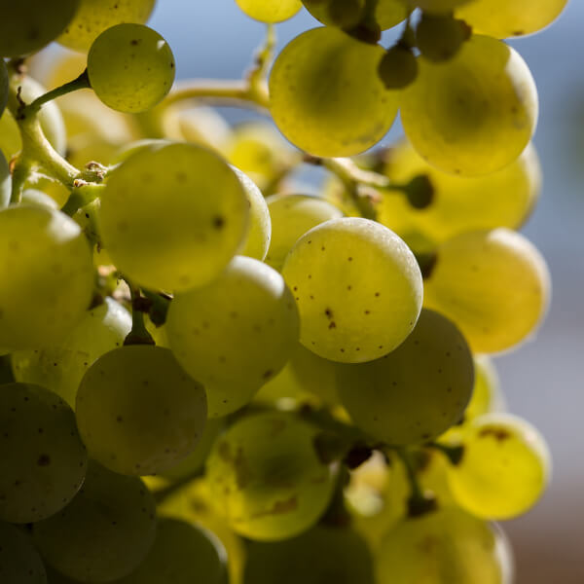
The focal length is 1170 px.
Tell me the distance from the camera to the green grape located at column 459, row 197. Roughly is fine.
roughly 111 mm
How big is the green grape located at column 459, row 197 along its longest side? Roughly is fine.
roughly 15 mm
